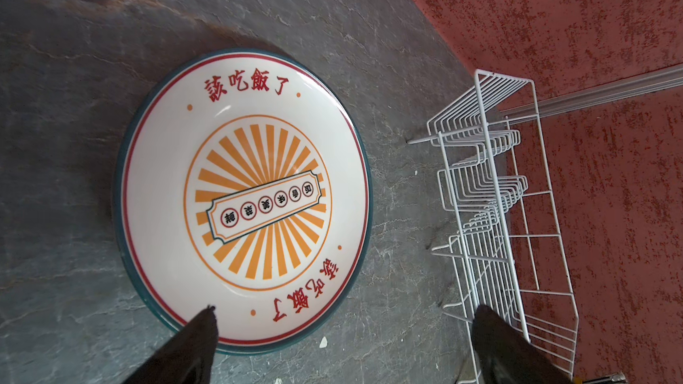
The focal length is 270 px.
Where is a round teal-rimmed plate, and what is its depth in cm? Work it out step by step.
Location: (244, 183)
Endpoints: (113, 201), (372, 201)
Span in the image = 372 − 113 = 259 px
Physical span ≈ 20.0 cm
Depth = focal length × physical span / span in the image = 270 × 20.0 / 259 = 20.8 cm
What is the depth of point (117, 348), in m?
0.151
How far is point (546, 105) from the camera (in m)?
0.750
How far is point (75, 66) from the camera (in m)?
0.153
